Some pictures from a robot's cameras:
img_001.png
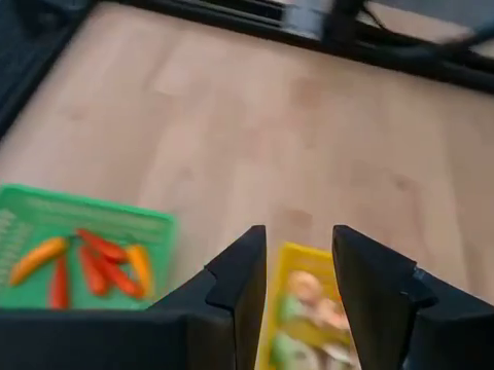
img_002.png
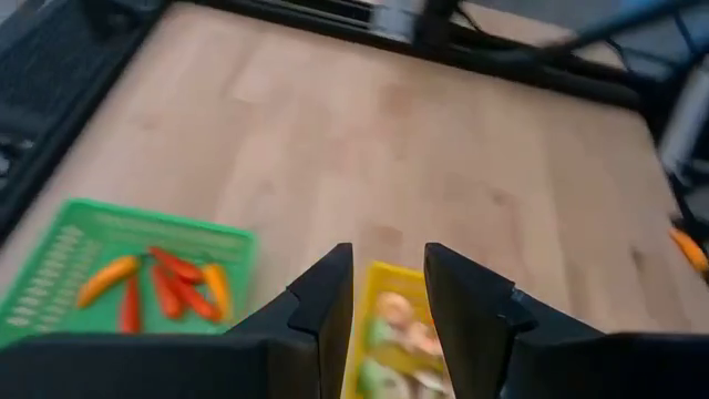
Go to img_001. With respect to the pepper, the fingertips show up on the right side of the frame.
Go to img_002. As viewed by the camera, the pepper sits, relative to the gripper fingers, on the left.
